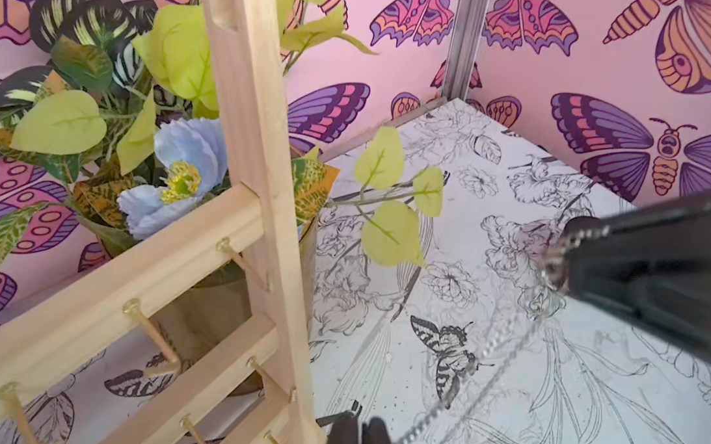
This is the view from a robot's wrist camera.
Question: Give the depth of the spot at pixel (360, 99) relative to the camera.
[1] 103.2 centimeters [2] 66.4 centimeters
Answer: 2

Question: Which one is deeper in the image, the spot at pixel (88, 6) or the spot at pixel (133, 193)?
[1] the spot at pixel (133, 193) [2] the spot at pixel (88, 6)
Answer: 2

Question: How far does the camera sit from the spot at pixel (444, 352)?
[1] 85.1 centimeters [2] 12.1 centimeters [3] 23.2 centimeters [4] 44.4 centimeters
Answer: 4

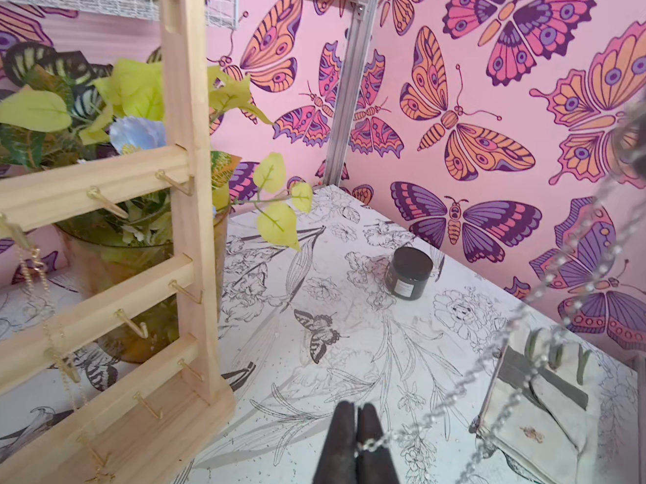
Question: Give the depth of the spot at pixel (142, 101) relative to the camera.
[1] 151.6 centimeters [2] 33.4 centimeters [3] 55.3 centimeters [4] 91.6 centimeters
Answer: 2

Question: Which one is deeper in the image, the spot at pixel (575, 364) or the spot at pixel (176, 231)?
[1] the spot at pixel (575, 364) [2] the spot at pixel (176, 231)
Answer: 1

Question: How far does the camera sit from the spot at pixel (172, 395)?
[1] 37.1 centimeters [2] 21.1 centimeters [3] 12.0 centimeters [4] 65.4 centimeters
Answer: 1

